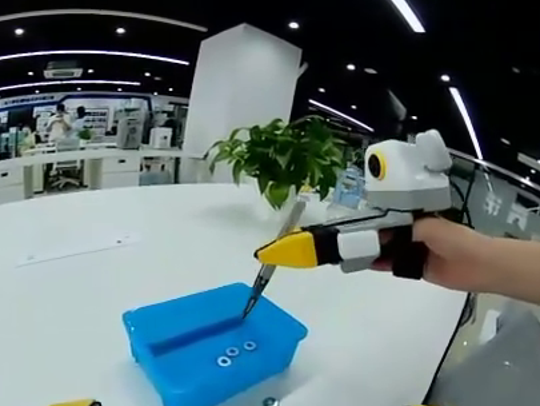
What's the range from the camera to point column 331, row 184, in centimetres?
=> 79.6 centimetres.
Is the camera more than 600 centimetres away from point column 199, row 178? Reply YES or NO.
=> NO.
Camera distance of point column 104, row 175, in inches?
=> 90.6 inches.
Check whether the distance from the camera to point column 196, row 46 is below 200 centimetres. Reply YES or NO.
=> NO.
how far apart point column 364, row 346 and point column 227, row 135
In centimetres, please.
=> 276.4 centimetres.
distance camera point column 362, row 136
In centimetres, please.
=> 506.9 centimetres.
